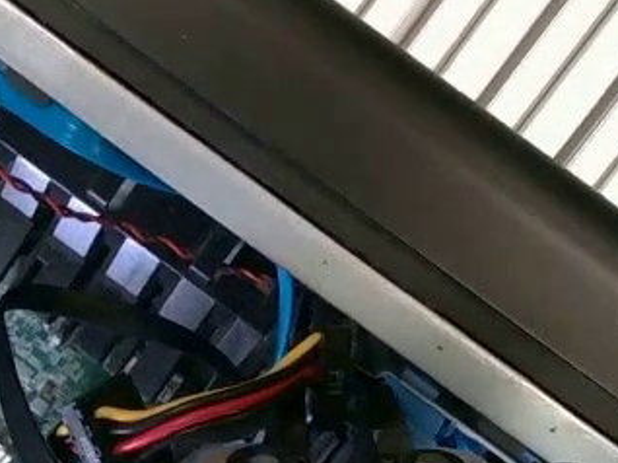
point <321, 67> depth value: 0.147 metres
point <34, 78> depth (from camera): 0.152 metres
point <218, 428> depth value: 0.144 metres
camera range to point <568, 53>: 0.318 metres
